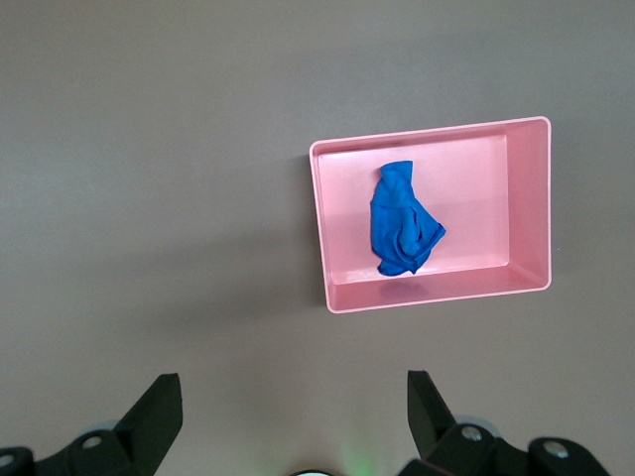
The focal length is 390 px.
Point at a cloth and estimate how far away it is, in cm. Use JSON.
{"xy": [403, 219], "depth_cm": 58.4}
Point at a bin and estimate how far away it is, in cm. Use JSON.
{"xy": [333, 248], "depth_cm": 63.5}
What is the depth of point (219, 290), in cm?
64.5
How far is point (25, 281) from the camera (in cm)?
64.0
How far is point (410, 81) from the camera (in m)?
0.582
